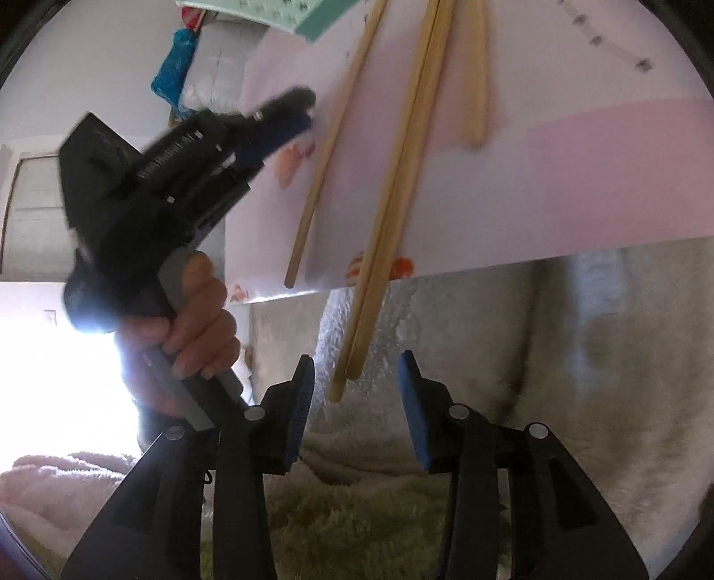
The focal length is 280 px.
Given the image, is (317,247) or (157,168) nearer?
(157,168)

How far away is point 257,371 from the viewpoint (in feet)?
5.065

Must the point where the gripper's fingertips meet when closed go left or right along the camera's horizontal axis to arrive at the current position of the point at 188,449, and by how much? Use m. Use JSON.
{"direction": "left", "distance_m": 0.051}

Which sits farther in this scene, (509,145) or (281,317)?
(281,317)

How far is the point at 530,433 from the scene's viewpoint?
2.47 inches

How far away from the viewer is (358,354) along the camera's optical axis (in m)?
0.116

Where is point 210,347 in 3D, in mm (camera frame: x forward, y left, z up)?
(134, 79, -29)

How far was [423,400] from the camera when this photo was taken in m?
0.087

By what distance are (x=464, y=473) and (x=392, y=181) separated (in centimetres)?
10.0

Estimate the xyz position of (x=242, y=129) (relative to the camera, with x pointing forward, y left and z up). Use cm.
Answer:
(10.9, 5.5, 8.1)

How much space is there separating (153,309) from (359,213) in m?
0.117

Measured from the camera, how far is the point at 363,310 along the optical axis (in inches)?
4.41

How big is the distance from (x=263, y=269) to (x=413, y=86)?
0.166 metres

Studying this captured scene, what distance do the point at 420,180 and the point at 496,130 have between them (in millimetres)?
35

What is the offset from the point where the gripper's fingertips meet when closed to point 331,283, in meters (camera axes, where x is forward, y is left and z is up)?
(0.007, 0.012, 0.042)

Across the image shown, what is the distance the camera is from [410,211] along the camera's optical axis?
98mm

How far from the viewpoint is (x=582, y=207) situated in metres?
0.051

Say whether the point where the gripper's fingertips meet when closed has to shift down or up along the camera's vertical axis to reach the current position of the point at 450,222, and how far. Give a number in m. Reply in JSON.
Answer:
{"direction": "up", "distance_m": 0.060}

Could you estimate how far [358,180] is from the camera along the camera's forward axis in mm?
120

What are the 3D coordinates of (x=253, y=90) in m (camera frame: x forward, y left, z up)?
(0.297, 0.146, 0.296)

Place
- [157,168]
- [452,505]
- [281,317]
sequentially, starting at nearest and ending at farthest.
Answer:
[452,505], [157,168], [281,317]

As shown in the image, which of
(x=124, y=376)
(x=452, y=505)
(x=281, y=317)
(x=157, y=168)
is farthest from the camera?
(x=281, y=317)

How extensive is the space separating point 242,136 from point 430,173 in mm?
92

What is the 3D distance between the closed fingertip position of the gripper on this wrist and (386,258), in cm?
5.7

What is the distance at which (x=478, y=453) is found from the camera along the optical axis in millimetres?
60

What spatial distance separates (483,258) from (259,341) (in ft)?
5.124

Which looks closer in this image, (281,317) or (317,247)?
(317,247)
